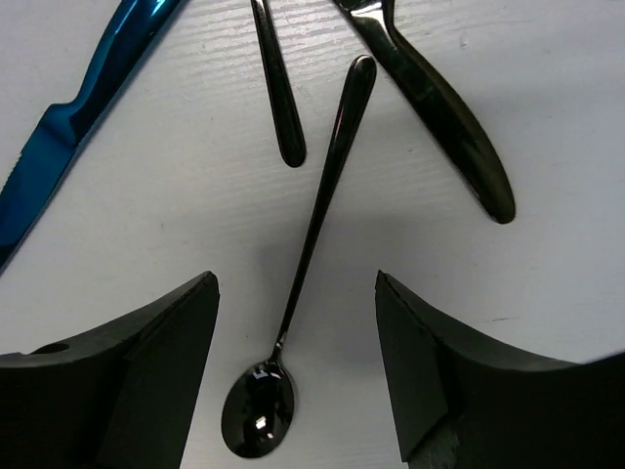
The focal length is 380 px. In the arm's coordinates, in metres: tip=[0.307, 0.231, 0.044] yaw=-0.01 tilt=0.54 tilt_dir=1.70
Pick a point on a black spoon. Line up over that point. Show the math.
Black spoon: pixel (312, 225)
Where the gripper would land: (305, 249)
Error right in the picture ≈ 0.004 m
Error up in the picture ≈ 0.012 m
Picture right, in the arm's axes = (cos(yaw), sin(yaw)) = (cos(-0.01), sin(-0.01)) = (1.000, -0.010)
Picture up, in the arm's axes = (-sin(yaw), cos(yaw)) = (0.010, 1.000)
Move = error right × picture right + error up × picture up = 0.004 × (1.000, -0.010) + 0.012 × (0.010, 1.000) = (0.004, 0.012) m
Target = tip + move = (0.307, 0.231) + (0.004, 0.012) = (0.311, 0.243) m
Length of the move = √(0.004² + 0.012²) = 0.013 m
Already lined up (within 0.02 m)? 0.013 < 0.02, so yes
